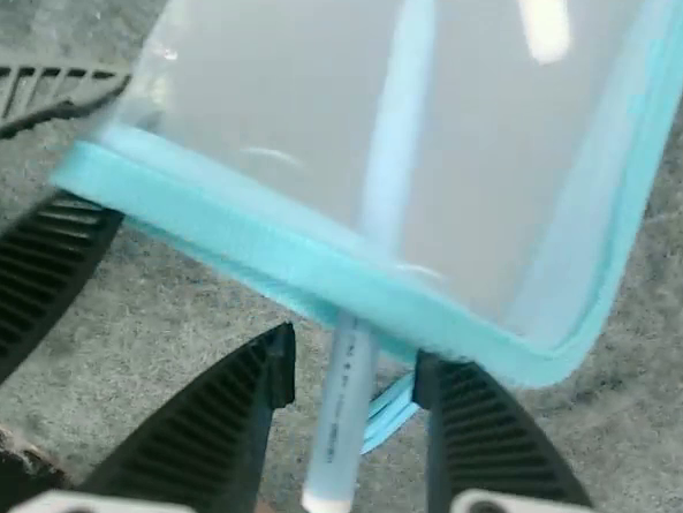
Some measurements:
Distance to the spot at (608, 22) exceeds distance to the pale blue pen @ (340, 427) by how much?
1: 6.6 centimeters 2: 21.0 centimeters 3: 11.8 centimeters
1: 6.6 centimeters
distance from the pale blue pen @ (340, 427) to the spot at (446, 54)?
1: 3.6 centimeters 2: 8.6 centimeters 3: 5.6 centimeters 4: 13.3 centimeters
4: 13.3 centimeters
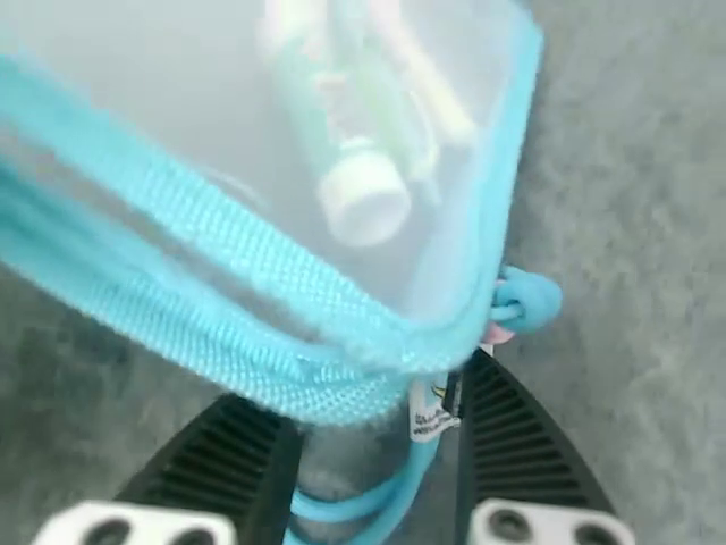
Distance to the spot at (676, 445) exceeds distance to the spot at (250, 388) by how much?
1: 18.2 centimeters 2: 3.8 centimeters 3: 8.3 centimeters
3: 8.3 centimeters
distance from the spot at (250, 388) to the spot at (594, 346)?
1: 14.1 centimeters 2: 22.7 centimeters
1: 14.1 centimeters
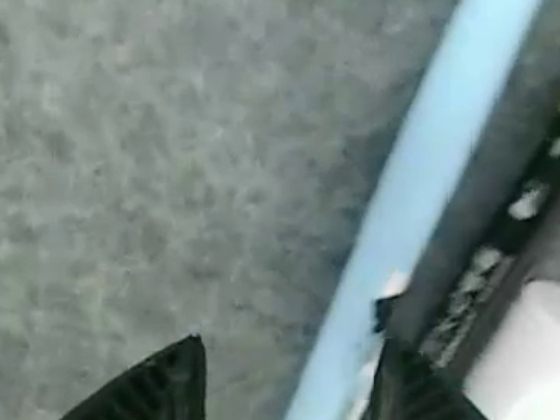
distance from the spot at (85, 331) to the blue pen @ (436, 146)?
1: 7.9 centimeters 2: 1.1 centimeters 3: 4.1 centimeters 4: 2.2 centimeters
1: 7.9 centimeters
